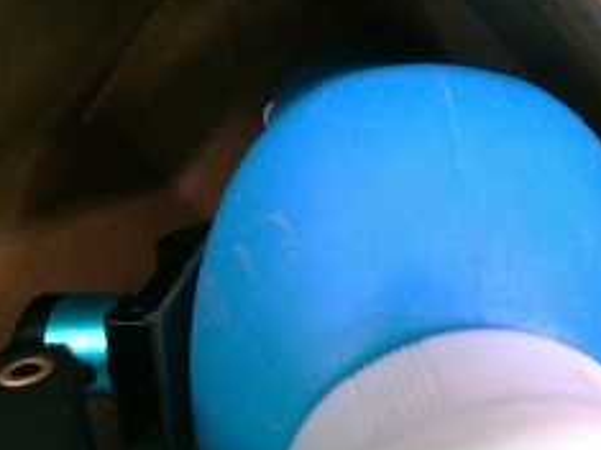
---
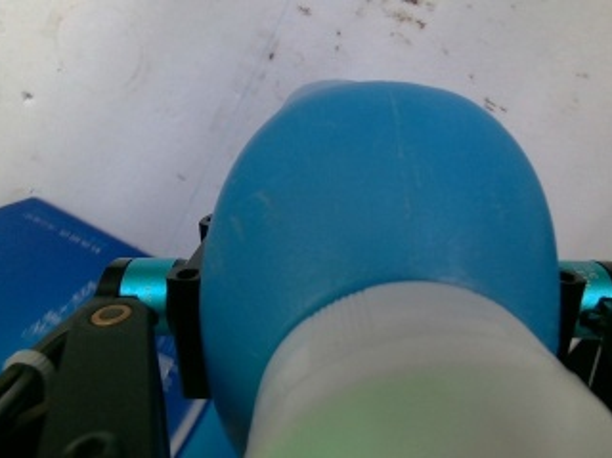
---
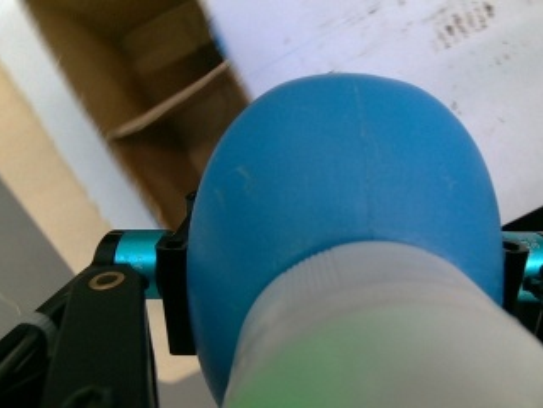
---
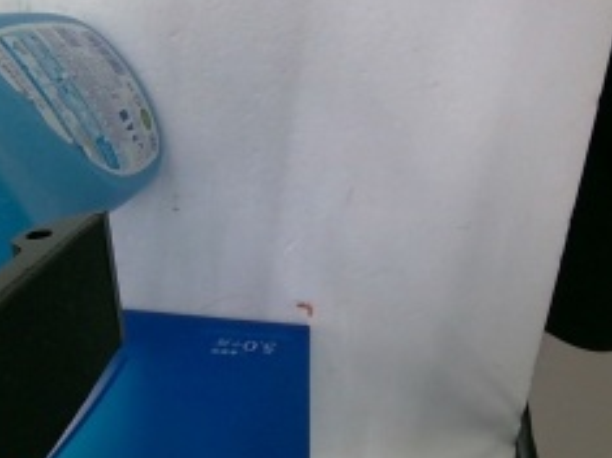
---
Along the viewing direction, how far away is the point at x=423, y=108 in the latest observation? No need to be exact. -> approximately 30 cm
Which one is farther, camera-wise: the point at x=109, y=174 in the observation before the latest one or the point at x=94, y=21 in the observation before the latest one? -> the point at x=109, y=174 in the observation before the latest one
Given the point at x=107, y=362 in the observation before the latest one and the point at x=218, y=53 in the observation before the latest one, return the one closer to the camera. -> the point at x=107, y=362 in the observation before the latest one
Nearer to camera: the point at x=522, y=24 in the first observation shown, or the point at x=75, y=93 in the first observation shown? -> the point at x=522, y=24 in the first observation shown
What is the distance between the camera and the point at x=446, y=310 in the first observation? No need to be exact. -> approximately 6 cm
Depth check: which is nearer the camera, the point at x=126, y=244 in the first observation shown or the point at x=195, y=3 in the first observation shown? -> the point at x=126, y=244 in the first observation shown
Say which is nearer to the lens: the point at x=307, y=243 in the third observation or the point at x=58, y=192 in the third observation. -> the point at x=307, y=243 in the third observation
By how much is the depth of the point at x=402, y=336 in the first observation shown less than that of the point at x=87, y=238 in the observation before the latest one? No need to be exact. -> 39 cm
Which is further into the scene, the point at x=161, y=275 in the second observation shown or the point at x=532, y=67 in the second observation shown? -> the point at x=532, y=67 in the second observation shown
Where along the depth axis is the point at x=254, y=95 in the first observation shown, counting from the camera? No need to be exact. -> approximately 21 cm
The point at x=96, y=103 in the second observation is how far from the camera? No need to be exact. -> approximately 26 cm
